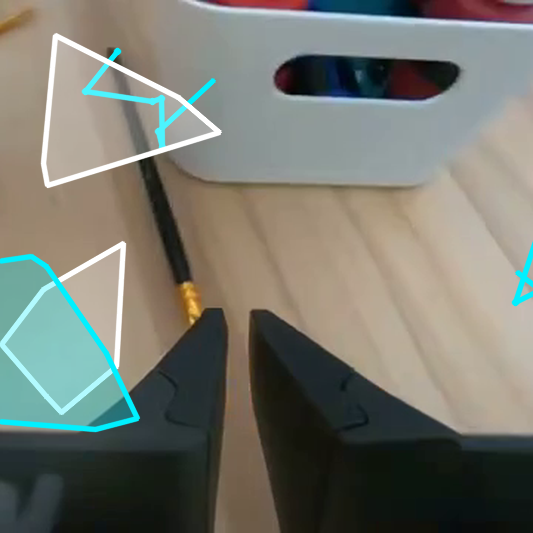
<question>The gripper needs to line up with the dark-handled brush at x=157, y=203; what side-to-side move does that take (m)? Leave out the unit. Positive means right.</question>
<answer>-0.026</answer>
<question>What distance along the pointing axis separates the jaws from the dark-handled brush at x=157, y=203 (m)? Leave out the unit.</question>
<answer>0.091</answer>
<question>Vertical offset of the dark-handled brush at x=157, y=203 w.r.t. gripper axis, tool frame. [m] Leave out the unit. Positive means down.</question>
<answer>-0.013</answer>
